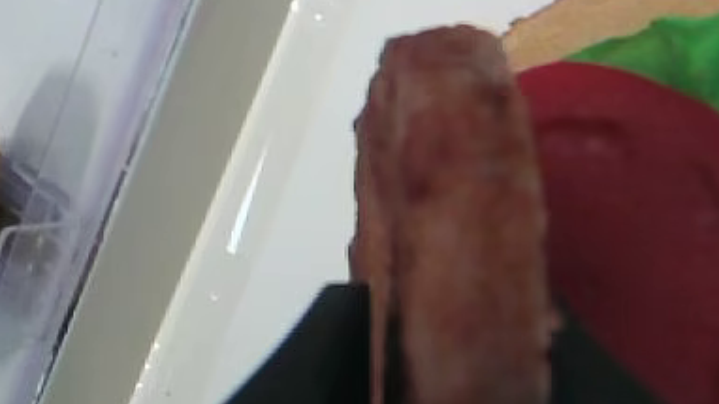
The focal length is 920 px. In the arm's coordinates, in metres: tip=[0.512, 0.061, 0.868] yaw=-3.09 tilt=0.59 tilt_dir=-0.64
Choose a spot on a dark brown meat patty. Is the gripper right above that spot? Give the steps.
Dark brown meat patty: at (448, 166)
Where the gripper would land: (601, 272)
Gap right in the picture ≈ 0.017 m (as if seen from straight overhead; perspective puts the point's pixel left of the landing spot)
Gap up in the picture ≈ 0.024 m
Picture right, in the arm's axes = (cos(yaw), sin(yaw)) = (cos(-3.09), sin(-3.09)) = (-0.999, -0.052)
Picture up, in the arm's axes = (-sin(yaw), cos(yaw)) = (0.052, -0.999)
Move = gap right * picture right + gap up * picture up = 0.017 * (-0.999, -0.052) + 0.024 * (0.052, -0.999) = (-0.016, -0.025) m
Target = tip + move = (0.512, 0.061) + (-0.016, -0.025) = (0.496, 0.036) m
Distance to move = sqrt((-0.016)^2 + (-0.025)^2) = 0.030 m
Lined up (within 0.02 m)? 0.030 >= 0.02, so no
